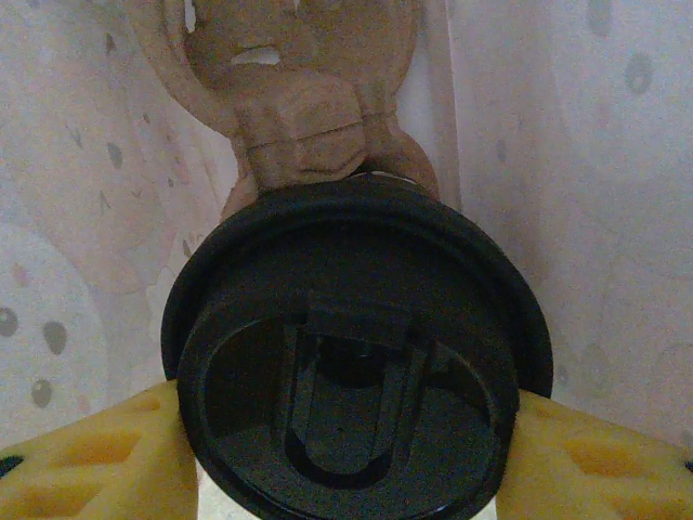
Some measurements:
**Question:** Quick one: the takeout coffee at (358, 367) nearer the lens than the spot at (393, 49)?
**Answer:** yep

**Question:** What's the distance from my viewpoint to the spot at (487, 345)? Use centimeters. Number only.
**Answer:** 7.5

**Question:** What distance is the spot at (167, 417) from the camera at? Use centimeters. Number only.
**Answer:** 7.9

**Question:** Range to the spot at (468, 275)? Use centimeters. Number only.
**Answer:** 8.9

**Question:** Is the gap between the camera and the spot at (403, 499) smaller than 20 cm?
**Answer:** yep

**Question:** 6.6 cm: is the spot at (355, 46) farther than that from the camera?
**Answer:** yep

